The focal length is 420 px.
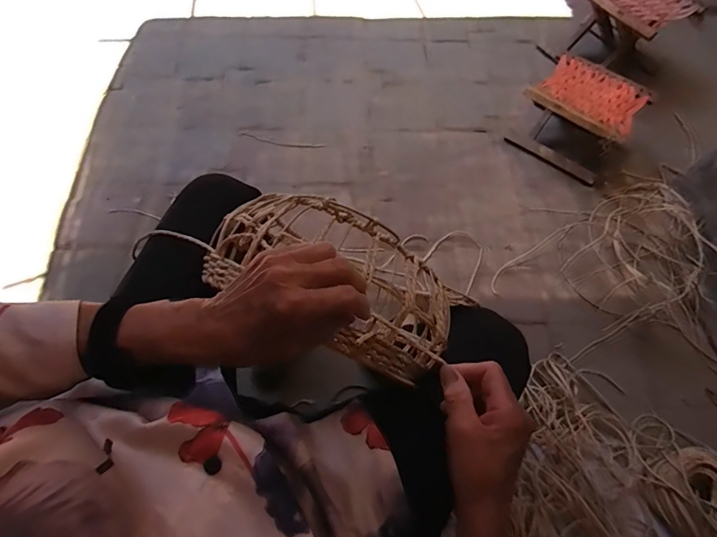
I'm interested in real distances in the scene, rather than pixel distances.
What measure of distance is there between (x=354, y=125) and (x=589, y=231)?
0.726 meters

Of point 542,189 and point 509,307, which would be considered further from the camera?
point 542,189

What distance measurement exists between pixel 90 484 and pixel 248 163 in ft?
3.282

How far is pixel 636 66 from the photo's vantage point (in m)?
1.473

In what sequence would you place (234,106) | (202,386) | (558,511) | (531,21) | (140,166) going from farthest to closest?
(531,21) > (234,106) > (140,166) > (558,511) > (202,386)

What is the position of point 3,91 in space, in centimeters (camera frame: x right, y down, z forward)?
(-122.3, -61.1, 145.4)

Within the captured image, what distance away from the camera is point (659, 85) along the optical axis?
143.6 centimetres

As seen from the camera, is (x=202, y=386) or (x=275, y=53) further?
(x=275, y=53)

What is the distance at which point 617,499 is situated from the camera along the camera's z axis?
855mm

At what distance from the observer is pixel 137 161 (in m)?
1.194

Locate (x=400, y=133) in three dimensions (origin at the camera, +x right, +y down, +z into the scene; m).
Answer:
(0.126, -0.409, 1.277)

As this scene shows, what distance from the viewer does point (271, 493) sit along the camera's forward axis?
30.2cm

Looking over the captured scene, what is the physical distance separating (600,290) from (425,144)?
620 millimetres

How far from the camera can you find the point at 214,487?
0.996ft

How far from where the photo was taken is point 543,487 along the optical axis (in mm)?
849

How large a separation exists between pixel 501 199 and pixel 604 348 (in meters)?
0.472

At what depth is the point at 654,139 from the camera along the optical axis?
1.420 m

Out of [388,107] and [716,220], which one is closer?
[716,220]

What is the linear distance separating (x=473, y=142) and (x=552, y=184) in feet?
0.854

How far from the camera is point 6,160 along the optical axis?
1.482 metres

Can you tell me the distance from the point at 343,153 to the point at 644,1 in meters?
1.018

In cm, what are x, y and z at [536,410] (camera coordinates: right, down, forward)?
(38.0, 30.3, 90.2)

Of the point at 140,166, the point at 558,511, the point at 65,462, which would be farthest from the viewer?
the point at 140,166
